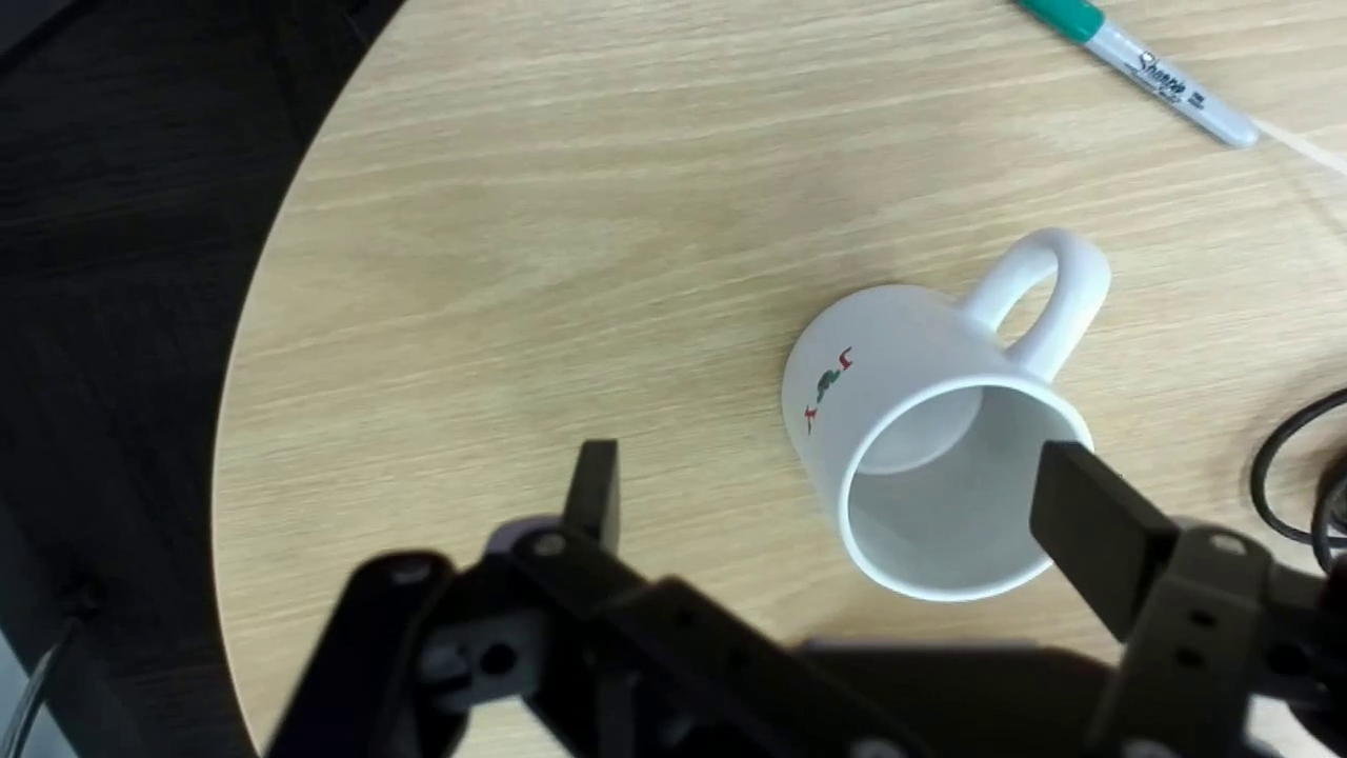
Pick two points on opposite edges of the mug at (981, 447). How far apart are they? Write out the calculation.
Actual size ~ 12.1 cm
Edge pixels: (928, 290), (1026, 581)
Apparent size = sqrt((1026 - 928)**2 + (581 - 290)**2) = 307 px
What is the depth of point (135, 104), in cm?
101.0
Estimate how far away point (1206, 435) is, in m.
0.38
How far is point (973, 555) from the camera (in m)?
0.30
